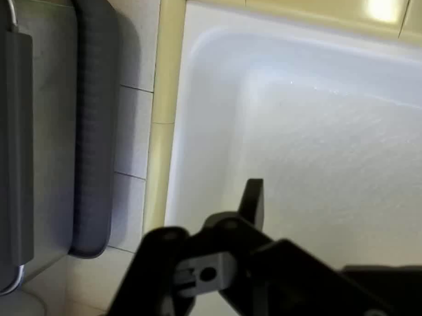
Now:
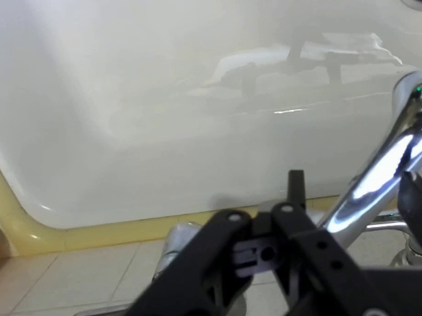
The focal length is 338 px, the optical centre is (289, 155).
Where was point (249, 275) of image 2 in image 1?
on the gripper
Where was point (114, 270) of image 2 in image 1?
out of view
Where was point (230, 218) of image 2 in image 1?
on the gripper
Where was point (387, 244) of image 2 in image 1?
out of view
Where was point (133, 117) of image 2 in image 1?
hidden
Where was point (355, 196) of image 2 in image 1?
out of view
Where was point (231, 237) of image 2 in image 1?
on the gripper
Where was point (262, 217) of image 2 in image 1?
on the gripper
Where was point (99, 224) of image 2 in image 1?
out of view
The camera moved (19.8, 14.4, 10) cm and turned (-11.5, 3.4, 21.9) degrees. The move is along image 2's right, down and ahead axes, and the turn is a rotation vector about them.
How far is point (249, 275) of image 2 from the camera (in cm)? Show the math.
Match in image 1: it moves with the camera, so can't triangulate
Estimated depth ≈ 11.8 cm
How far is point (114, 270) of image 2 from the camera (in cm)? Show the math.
Match in image 1: out of view, so can't triangulate
Estimated depth ≈ 41.9 cm
